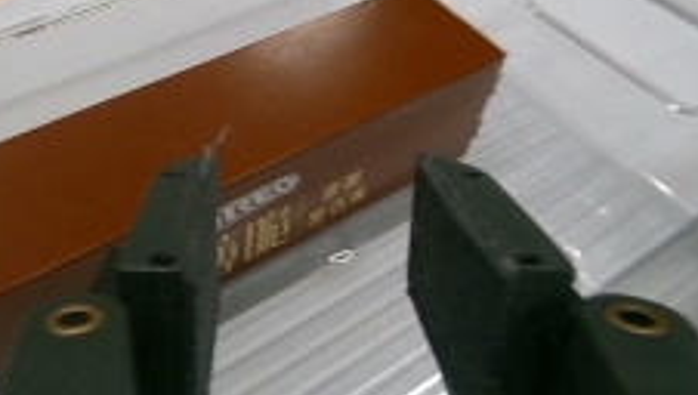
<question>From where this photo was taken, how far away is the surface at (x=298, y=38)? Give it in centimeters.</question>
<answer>Approx. 22.3 cm</answer>
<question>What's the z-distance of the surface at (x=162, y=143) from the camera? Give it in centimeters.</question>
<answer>Approx. 18.7 cm</answer>
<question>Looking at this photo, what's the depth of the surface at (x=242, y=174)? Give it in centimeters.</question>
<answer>Approx. 18.4 cm</answer>
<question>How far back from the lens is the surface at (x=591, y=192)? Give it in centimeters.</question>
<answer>Approx. 27.7 cm</answer>
